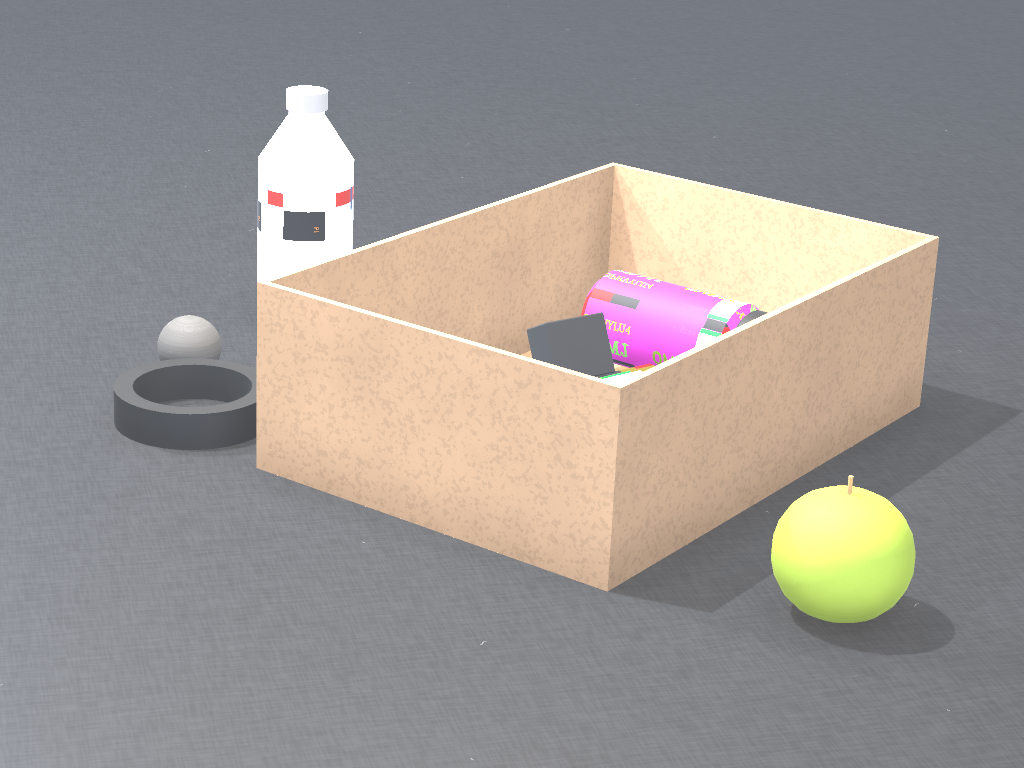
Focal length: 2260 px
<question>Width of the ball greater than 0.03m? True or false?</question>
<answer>true</answer>
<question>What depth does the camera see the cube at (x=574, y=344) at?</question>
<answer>around 1.4m</answer>
